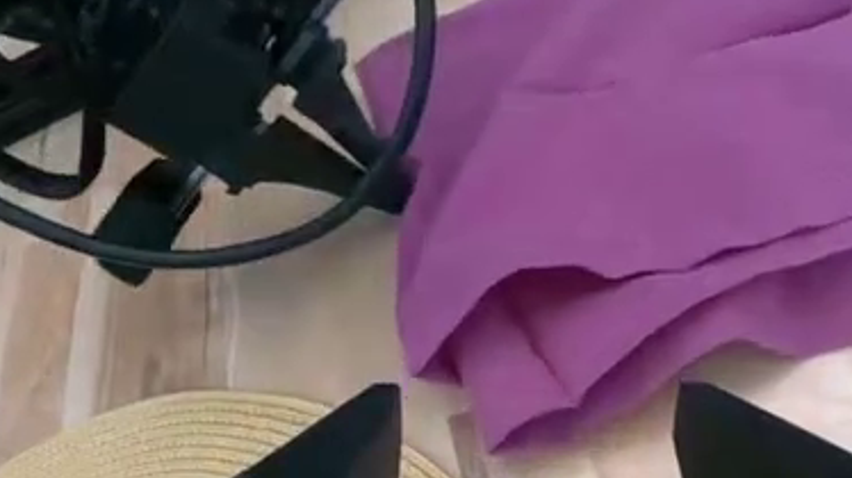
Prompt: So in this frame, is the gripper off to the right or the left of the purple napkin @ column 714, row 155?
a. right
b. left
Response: b

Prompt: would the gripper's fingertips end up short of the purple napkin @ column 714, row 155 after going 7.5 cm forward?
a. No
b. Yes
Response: b

